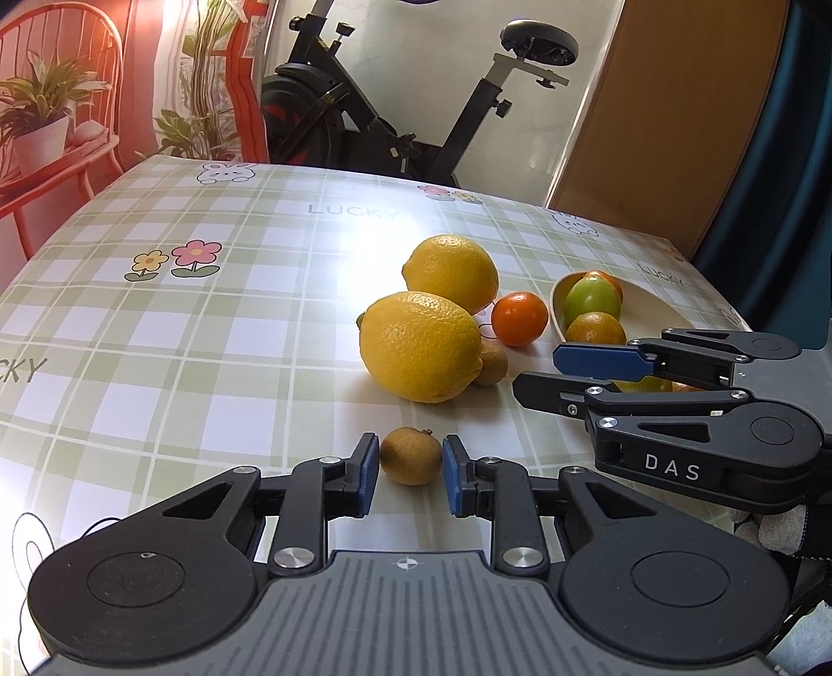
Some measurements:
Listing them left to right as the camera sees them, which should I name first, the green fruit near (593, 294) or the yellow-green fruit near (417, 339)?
the yellow-green fruit
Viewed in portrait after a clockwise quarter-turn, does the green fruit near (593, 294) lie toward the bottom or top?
bottom
